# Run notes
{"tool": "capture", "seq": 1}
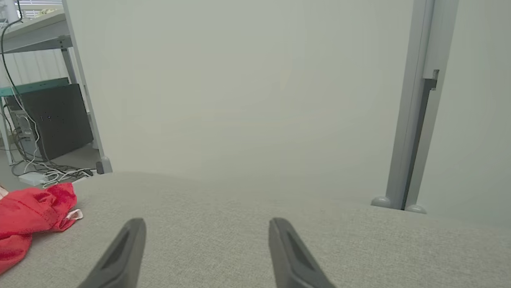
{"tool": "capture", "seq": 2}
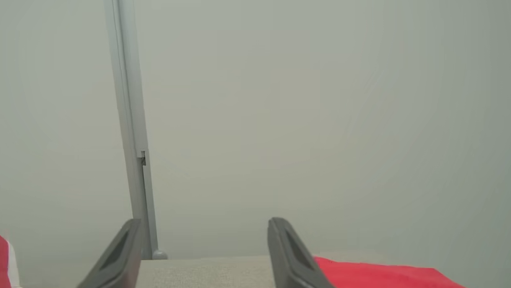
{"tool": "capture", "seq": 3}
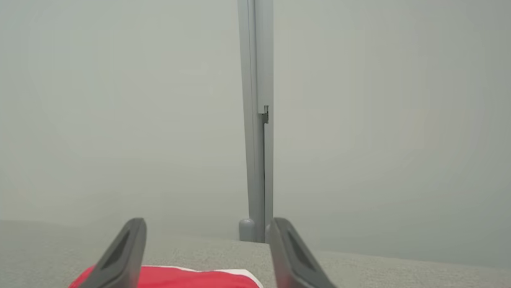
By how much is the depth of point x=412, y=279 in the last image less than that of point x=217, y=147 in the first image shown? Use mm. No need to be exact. 561 mm
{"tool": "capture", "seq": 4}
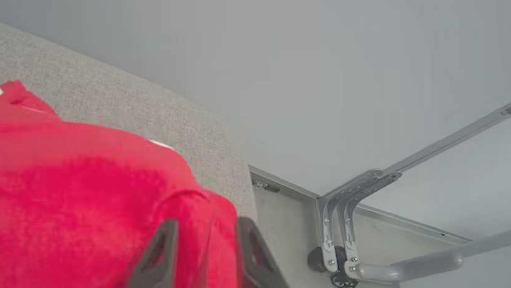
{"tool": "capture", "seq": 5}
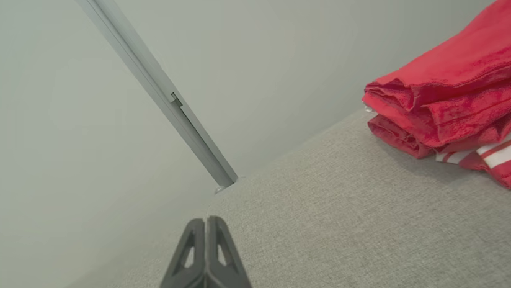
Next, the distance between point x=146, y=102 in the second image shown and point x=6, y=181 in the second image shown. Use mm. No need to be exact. roughly 428 mm
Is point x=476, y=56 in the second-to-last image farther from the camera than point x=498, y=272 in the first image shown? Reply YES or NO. YES
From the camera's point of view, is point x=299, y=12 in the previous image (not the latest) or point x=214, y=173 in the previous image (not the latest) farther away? point x=299, y=12 in the previous image (not the latest)
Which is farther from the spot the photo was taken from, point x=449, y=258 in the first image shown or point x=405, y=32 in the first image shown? point x=405, y=32 in the first image shown
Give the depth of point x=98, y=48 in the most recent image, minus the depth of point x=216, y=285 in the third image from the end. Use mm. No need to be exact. 429 mm
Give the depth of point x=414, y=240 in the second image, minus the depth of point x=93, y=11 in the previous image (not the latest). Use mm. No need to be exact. 352 mm
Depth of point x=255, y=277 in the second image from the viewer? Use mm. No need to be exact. roughly 407 mm
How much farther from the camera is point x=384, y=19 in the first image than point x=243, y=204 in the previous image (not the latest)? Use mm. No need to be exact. 379 mm
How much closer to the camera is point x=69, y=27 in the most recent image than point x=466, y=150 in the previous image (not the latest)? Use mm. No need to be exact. 133 mm
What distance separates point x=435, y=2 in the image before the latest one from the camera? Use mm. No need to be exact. roughly 530 mm
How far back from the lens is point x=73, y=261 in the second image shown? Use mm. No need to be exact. roughly 736 mm
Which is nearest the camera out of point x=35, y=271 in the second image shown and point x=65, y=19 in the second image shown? point x=35, y=271 in the second image shown
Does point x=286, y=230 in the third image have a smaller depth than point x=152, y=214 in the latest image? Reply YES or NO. YES
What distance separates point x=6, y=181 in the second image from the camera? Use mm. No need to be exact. roughly 683 mm
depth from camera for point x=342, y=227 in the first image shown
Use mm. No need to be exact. roughly 365 mm
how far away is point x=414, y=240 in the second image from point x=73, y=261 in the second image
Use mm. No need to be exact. roughly 922 mm
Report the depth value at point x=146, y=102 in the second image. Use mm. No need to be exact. roughly 707 mm
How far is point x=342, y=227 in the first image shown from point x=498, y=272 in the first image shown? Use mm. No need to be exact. roughly 140 mm
